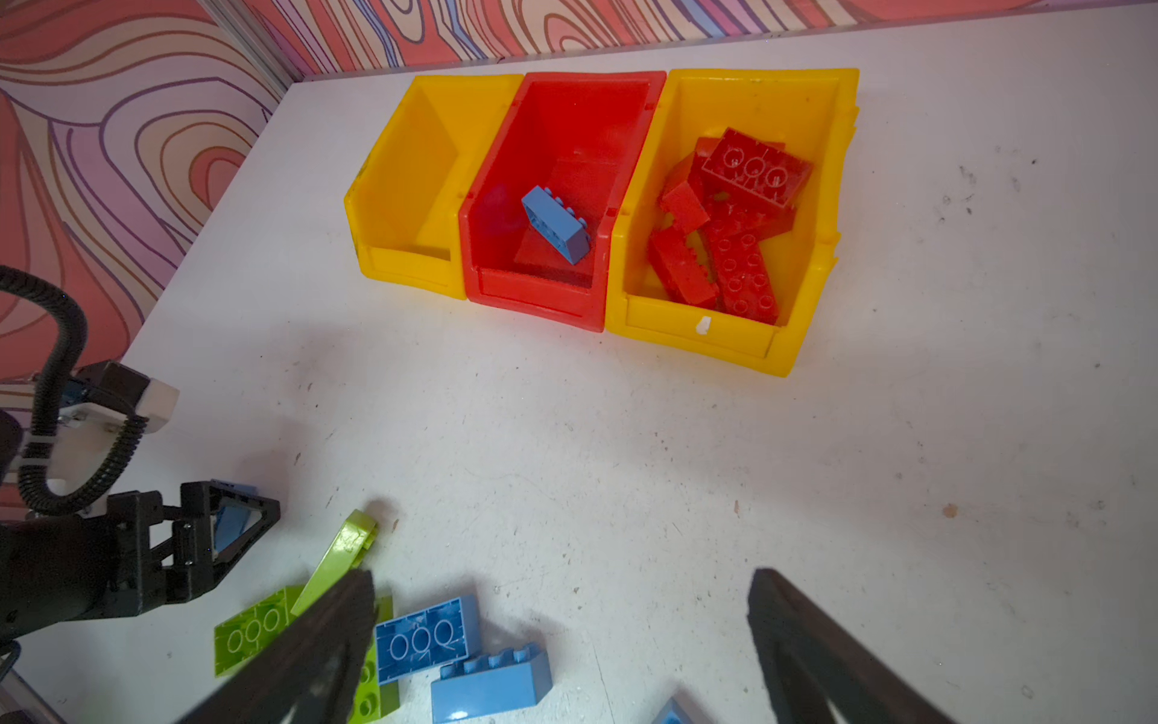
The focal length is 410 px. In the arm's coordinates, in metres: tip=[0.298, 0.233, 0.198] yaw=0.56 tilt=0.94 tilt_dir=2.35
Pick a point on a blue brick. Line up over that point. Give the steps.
Blue brick: at (504, 682)
Going straight down, the gripper lands at: (637, 574)
Offset right in the picture ≈ -0.075 m
Offset up in the picture ≈ -0.051 m
Picture right, in the arm's axes = (cos(yaw), sin(yaw)) = (cos(0.56), sin(0.56)) = (0.847, 0.531)
Picture up, in the arm's axes = (-sin(yaw), cos(yaw)) = (-0.531, 0.847)
Move = offset right × picture right + offset up × picture up = -0.075 × (0.847, 0.531) + (-0.051) × (-0.531, 0.847) = (-0.036, -0.083) m
New position = tip + move = (0.298, 0.233) + (-0.036, -0.083) = (0.262, 0.150) m
Length of the move = √((-0.036)² + (-0.083)²) = 0.090 m
Lined up already (within 0.02 m)? 0.090 ≥ 0.02, so no
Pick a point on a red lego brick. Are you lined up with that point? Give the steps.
Red lego brick: at (762, 174)
Going straight down, the gripper lands at: (637, 574)
Offset right in the picture ≈ 0.113 m
Offset up in the picture ≈ 0.230 m
Picture right, in the arm's axes = (cos(yaw), sin(yaw)) = (cos(0.56), sin(0.56)) = (0.847, 0.531)
Picture up, in the arm's axes = (-sin(yaw), cos(yaw)) = (-0.531, 0.847)
Move = offset right × picture right + offset up × picture up = 0.113 × (0.847, 0.531) + 0.230 × (-0.531, 0.847) = (-0.026, 0.255) m
New position = tip + move = (0.298, 0.233) + (-0.026, 0.255) = (0.272, 0.488) m
Length of the move = √((-0.026)² + 0.255²) = 0.256 m
Lined up (within 0.02 m)? 0.256 ≥ 0.02, so no
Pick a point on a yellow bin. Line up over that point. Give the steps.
Yellow bin: at (794, 107)
Going straight down, the gripper lands at: (637, 574)
Offset right in the picture ≈ 0.139 m
Offset up in the picture ≈ 0.269 m
Picture right, in the arm's axes = (cos(yaw), sin(yaw)) = (cos(0.56), sin(0.56)) = (0.847, 0.531)
Picture up, in the arm's axes = (-sin(yaw), cos(yaw)) = (-0.531, 0.847)
Move = offset right × picture right + offset up × picture up = 0.139 × (0.847, 0.531) + 0.269 × (-0.531, 0.847) = (-0.025, 0.302) m
New position = tip + move = (0.298, 0.233) + (-0.025, 0.302) = (0.273, 0.535) m
Length of the move = √((-0.025)² + 0.302²) = 0.303 m
Lined up already (within 0.02 m)? 0.303 ≥ 0.02, so no
